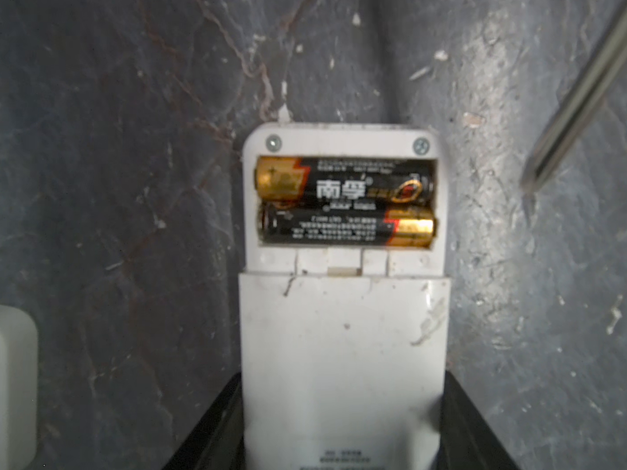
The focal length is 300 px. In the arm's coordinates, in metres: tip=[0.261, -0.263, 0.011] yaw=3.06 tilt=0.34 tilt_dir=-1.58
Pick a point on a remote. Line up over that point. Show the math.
Remote: at (342, 356)
Spot straight below the gripper: (338, 394)
Gap right in the picture ≈ 0.001 m
Gap up in the picture ≈ 0.021 m
Picture right, in the arm's axes = (cos(yaw), sin(yaw)) = (cos(3.06), sin(3.06)) = (-0.997, 0.082)
Picture up, in the arm's axes = (-sin(yaw), cos(yaw)) = (-0.082, -0.997)
Move = gap right × picture right + gap up × picture up = 0.001 × (-0.997, 0.082) + 0.021 × (-0.082, -0.997) = (-0.003, -0.021) m
New position = tip + move = (0.261, -0.263) + (-0.003, -0.021) = (0.258, -0.284) m
Distance to move = √((-0.003)² + (-0.021)²) = 0.021 m
Lined up before moving (within 0.02 m)? 0.021 ≥ 0.02, so no
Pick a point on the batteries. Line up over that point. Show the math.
Batteries: at (344, 202)
Spot straight below the gripper: (338, 394)
Gap right in the picture ≈ 0.002 m
Gap up in the picture ≈ 0.057 m
Picture right, in the arm's axes = (cos(yaw), sin(yaw)) = (cos(3.06), sin(3.06)) = (-0.997, 0.082)
Picture up, in the arm's axes = (-sin(yaw), cos(yaw)) = (-0.082, -0.997)
Move = gap right × picture right + gap up × picture up = 0.002 × (-0.997, 0.082) + 0.057 × (-0.082, -0.997) = (-0.007, -0.057) m
New position = tip + move = (0.261, -0.263) + (-0.007, -0.057) = (0.254, -0.320) m
Distance to move = √((-0.007)² + (-0.057)²) = 0.057 m
Lined up before moving (within 0.02 m)? 0.057 ≥ 0.02, so no
